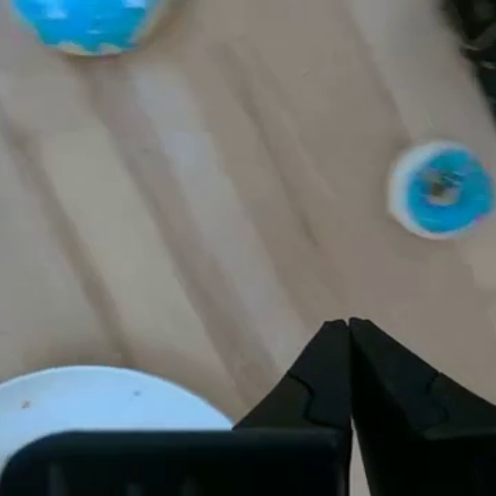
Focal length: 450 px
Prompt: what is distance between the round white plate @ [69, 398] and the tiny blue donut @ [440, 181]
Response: About 8.7 in

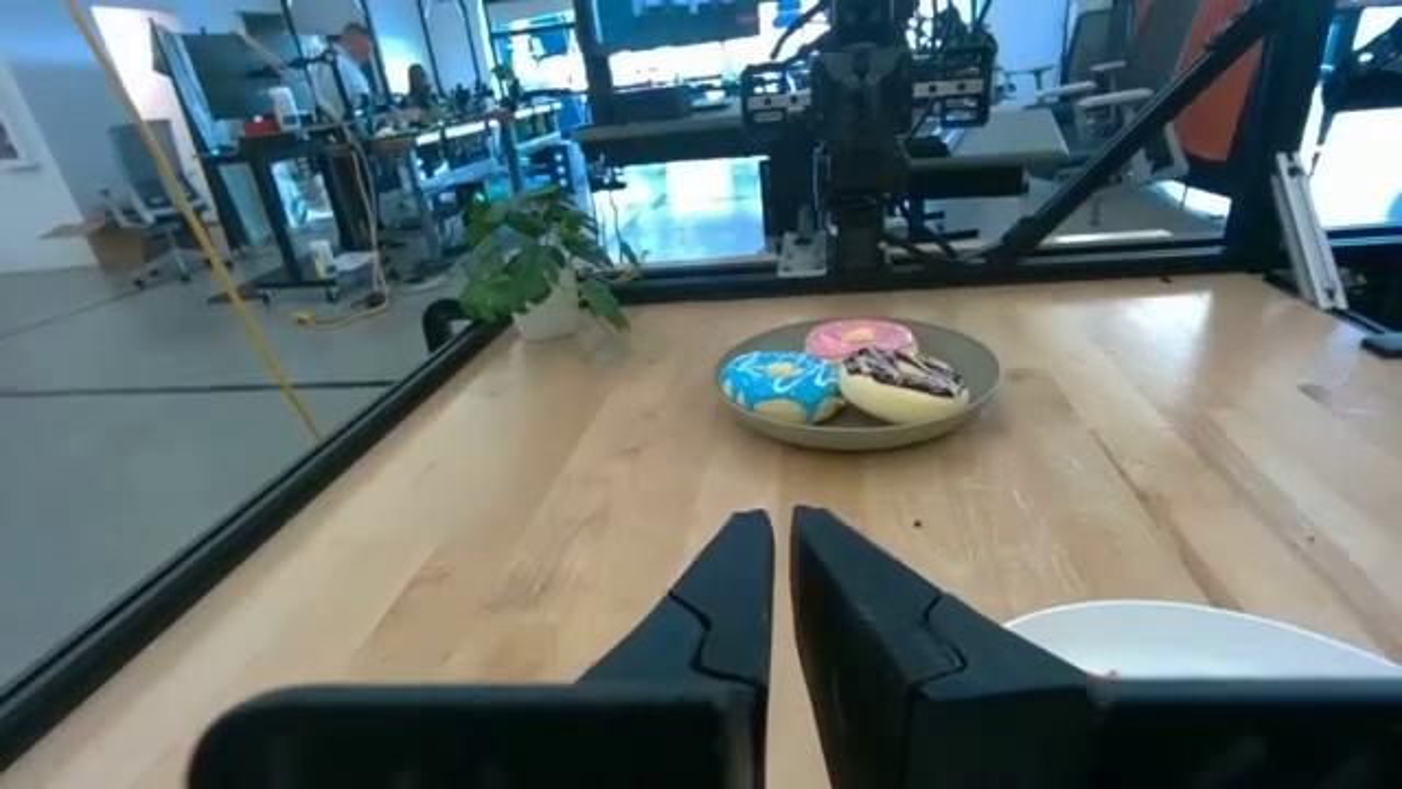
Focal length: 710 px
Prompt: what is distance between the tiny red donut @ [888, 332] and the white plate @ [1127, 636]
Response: About 11.9 in

